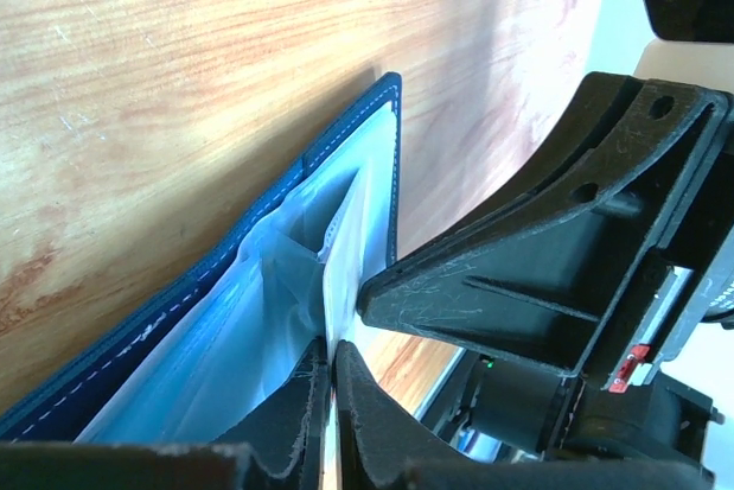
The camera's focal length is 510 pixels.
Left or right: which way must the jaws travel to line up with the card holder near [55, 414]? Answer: Confirmed: left.
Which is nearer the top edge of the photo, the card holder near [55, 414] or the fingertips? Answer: The fingertips are closer to the top edge than the card holder near [55, 414].
